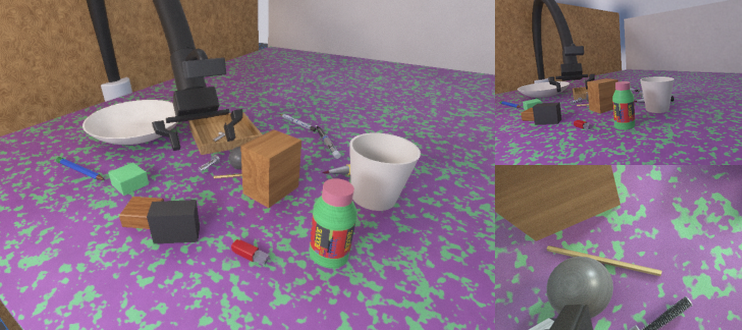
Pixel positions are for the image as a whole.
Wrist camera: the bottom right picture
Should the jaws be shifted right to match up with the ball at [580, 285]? No
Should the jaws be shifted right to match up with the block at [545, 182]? No
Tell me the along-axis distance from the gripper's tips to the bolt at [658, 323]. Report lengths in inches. 1
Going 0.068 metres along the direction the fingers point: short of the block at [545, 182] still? No
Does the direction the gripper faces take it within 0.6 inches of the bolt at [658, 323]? No
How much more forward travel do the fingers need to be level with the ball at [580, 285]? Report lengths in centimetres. 2
